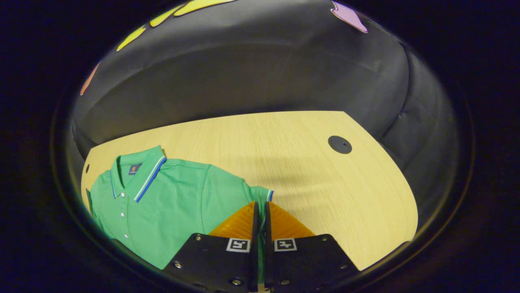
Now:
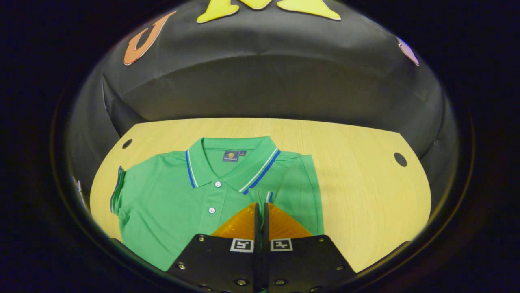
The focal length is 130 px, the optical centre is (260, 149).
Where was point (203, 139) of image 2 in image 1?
[119, 157]
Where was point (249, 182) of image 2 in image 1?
[140, 191]
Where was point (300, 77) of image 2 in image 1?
[183, 75]
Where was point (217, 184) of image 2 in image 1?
[122, 194]
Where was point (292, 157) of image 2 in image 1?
[174, 164]
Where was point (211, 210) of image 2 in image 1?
[122, 214]
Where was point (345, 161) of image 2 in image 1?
[235, 160]
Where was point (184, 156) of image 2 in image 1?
[109, 173]
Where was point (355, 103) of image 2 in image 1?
[261, 85]
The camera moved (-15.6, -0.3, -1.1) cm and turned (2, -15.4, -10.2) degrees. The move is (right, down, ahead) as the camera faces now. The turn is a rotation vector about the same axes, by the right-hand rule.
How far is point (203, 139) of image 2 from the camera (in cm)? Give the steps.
Same point in image 1: (119, 157)
Lens distortion: too large to triangulate
Depth: about 26.0 cm
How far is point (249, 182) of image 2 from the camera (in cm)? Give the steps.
Same point in image 1: (140, 191)
Lens distortion: too large to triangulate
Depth: about 18.9 cm
